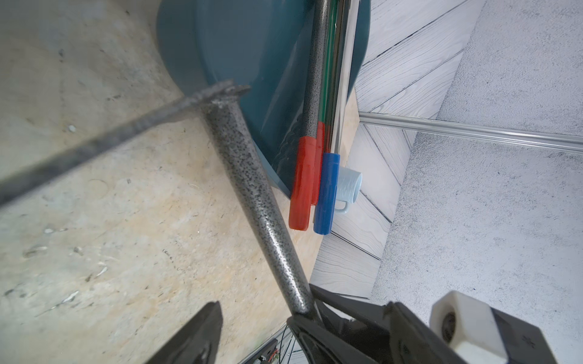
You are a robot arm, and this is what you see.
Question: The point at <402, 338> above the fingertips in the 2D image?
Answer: No.

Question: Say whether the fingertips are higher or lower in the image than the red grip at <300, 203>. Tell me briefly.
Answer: The fingertips are lower in the image.

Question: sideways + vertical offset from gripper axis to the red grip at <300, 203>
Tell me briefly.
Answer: Shift 0.1 inches to the right and 1.3 inches down.

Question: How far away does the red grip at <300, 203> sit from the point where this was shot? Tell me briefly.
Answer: About 9.5 inches from the camera.

